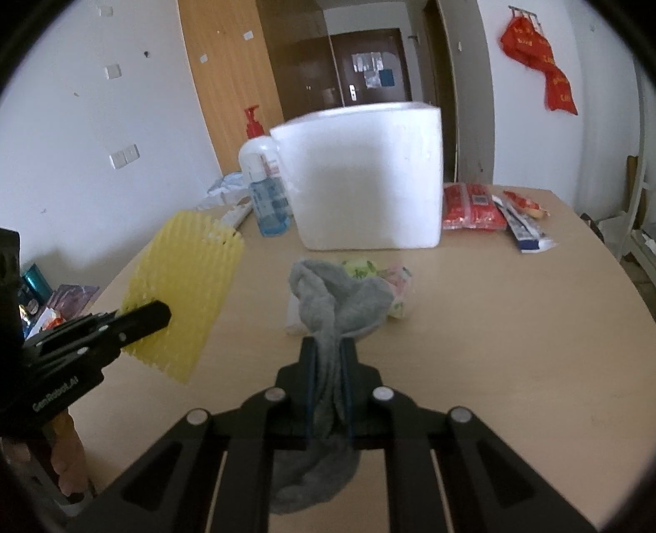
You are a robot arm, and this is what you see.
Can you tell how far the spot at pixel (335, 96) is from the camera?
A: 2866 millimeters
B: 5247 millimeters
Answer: A: 2866 millimeters
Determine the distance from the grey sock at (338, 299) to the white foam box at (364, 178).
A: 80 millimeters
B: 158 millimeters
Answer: B: 158 millimeters
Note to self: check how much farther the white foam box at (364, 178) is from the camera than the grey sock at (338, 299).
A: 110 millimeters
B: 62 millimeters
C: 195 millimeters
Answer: A: 110 millimeters
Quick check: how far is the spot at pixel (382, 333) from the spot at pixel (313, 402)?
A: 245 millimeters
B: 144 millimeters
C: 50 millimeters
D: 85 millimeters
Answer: B: 144 millimeters
